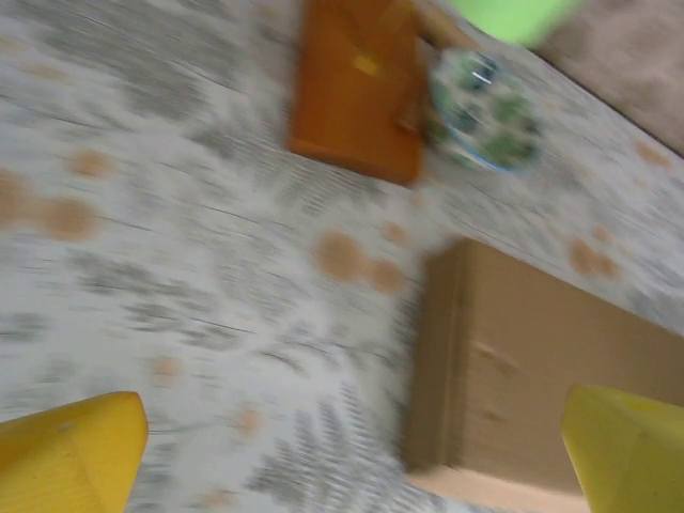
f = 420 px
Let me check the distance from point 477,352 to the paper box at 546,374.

6.3 centimetres

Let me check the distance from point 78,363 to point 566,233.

45.4 centimetres

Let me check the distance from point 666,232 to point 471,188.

33.5 centimetres

